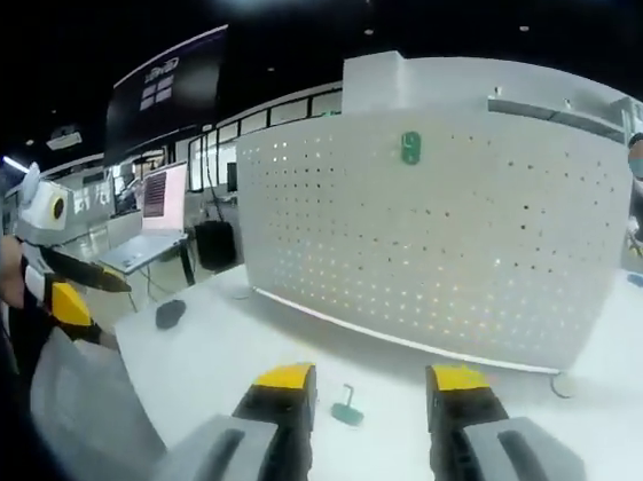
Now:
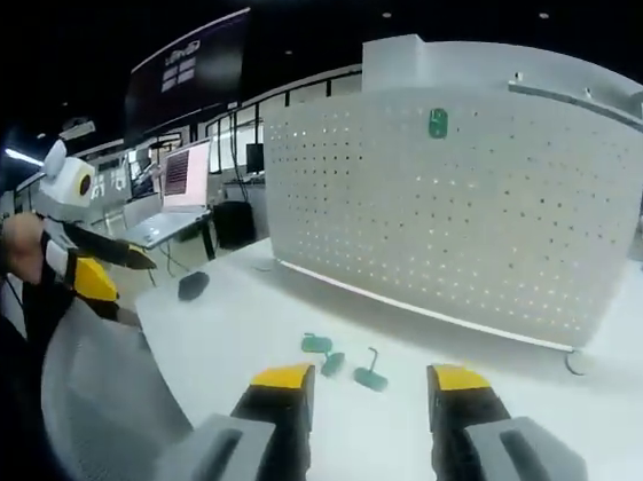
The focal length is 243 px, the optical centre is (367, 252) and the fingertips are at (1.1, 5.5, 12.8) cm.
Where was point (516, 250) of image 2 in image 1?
[496, 276]
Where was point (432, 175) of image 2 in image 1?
[407, 202]
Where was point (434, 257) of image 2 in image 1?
[412, 286]
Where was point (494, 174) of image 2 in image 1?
[471, 198]
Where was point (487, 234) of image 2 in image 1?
[466, 260]
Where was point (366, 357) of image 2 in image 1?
[343, 393]
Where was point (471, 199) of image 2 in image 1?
[449, 226]
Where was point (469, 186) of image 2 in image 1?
[446, 211]
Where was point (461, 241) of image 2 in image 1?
[439, 268]
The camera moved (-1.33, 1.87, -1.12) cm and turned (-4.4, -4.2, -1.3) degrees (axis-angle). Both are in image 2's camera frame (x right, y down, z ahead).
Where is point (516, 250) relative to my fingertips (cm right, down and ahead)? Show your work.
In image 1: (496, 276)
Lens distortion: too large to triangulate
Depth by eye ≈ 29.6 cm
Right of the camera ≈ 20.9 cm
Down from the camera ≈ -0.3 cm
From the fingertips = (right, down, depth) − fingertips = (20.9, -0.3, 29.6) − (1.1, 5.5, 12.8) = (19.8, -5.8, 16.8) cm
If I closed now, would that point be between the fingertips? no
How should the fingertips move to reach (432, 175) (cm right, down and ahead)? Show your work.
In image 1: (407, 202)
Lens distortion: small
Corrected for the turn = (407, 202) rotated by (4.4, 4.2, 1.3) degrees = (428, 182)
Shift in y = 182 − 175 = 7 px, too small to triangulate
Depth by eye ≈ 32.5 cm
Right of the camera ≈ 9.2 cm
Down from the camera ≈ -10.9 cm
From the fingertips = (right, down, depth) − fingertips = (9.2, -10.9, 32.5) − (1.1, 5.5, 12.8) = (8.1, -16.4, 19.7) cm
If I closed now, would that point be between the fingertips? no
